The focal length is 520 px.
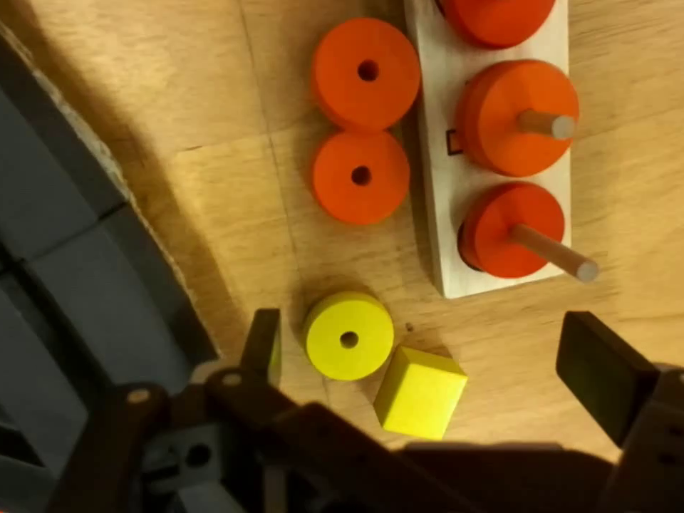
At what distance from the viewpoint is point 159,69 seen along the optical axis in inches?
6.94

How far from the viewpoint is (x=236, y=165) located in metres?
0.190

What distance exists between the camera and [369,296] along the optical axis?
0.210 metres

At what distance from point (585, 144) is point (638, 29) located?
0.146ft

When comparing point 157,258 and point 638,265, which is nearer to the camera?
point 157,258

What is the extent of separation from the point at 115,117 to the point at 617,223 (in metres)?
0.203

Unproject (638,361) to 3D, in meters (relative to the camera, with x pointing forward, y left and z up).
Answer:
(0.130, -0.072, -0.026)

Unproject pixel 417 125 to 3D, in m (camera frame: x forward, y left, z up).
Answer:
(0.196, -0.028, 0.049)

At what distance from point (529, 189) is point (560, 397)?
0.374 ft

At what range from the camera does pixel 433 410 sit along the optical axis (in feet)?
0.720

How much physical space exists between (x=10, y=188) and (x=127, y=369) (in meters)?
0.062

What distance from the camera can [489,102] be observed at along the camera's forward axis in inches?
6.55

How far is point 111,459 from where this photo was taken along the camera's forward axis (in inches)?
3.45

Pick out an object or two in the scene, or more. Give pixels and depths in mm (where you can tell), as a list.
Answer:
- black curved strip (37, 206): 138 mm
- yellow block (425, 399): 217 mm
- wooden platform (445, 192): 195 mm
- yellow ring (349, 360)

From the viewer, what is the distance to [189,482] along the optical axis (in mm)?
113

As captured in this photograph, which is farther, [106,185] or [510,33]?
[510,33]

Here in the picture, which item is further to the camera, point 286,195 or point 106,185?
point 286,195

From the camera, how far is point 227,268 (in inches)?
7.93
